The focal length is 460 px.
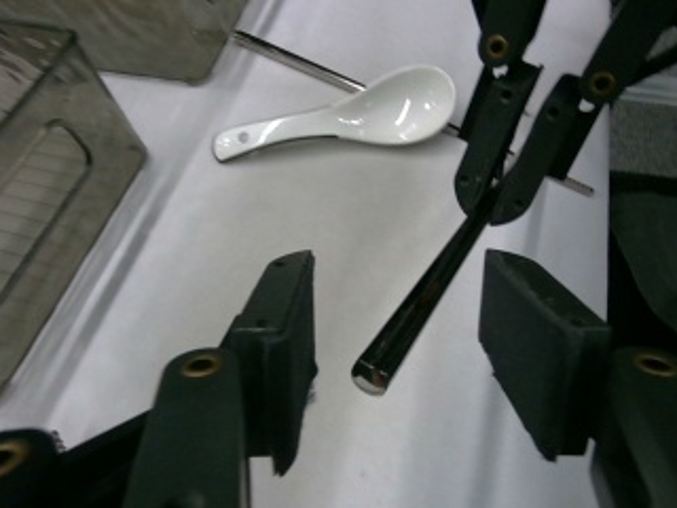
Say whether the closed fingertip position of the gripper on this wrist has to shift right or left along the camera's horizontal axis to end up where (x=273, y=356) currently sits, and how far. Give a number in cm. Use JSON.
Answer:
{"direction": "left", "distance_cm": 2.5}

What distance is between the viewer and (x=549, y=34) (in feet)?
0.939

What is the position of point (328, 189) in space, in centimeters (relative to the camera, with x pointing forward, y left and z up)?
(24.4, 0.5, 3.4)

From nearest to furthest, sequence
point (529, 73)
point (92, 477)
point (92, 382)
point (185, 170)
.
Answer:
point (92, 477)
point (529, 73)
point (92, 382)
point (185, 170)

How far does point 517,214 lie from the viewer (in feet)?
0.429

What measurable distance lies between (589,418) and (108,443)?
0.070 metres

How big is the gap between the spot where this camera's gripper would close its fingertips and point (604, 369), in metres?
0.053

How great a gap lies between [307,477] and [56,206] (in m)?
0.160

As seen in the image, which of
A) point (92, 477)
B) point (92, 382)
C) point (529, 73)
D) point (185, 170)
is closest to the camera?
point (92, 477)

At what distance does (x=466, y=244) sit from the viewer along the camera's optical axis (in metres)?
0.129

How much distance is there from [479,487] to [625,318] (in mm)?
145

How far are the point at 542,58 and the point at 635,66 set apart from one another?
20.0cm

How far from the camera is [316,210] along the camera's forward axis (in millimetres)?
239

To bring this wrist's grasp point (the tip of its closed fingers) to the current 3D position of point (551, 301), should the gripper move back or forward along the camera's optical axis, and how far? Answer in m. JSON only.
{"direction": "back", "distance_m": 0.038}

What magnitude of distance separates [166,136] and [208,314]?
0.119 metres

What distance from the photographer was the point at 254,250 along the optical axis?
0.231 meters

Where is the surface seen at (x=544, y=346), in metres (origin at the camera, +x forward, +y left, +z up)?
(0.071, -0.033, -0.015)

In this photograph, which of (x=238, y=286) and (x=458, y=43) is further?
(x=458, y=43)

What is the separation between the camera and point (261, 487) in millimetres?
180

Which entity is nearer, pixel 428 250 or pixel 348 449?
pixel 348 449

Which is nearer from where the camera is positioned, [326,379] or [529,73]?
[529,73]

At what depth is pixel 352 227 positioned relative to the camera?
231 millimetres

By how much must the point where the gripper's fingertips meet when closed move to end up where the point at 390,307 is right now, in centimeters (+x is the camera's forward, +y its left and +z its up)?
(9.6, -0.8, -1.7)

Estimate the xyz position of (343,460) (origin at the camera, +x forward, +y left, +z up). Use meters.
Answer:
(0.181, -0.002, -0.082)

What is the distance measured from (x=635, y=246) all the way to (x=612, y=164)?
0.859 meters

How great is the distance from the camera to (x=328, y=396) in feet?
0.635

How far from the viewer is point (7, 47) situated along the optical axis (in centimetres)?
22.3
